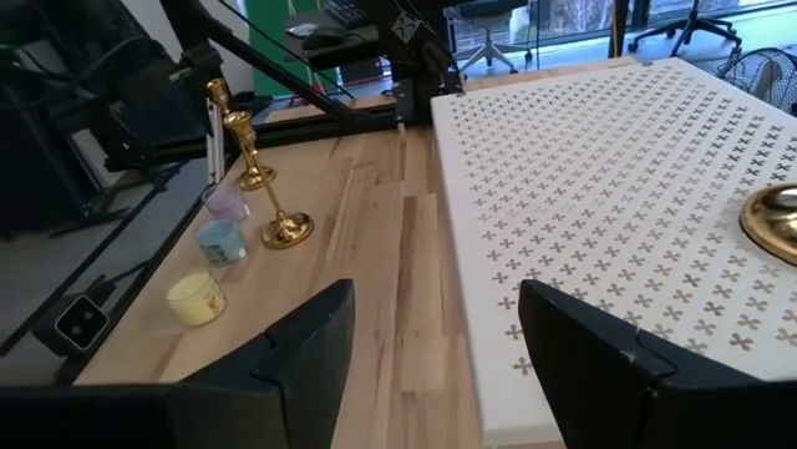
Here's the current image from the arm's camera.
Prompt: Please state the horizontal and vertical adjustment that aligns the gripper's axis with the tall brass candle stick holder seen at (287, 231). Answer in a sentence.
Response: To center the tall brass candle stick holder seen at (287, 231) on the tool axis, the gripper moves 6.4 inches left and 5.1 inches down.

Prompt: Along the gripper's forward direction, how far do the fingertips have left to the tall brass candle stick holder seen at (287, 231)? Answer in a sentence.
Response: Along the tool axis, the tall brass candle stick holder seen at (287, 231) sits beyond the tool tip by 14.9 inches.

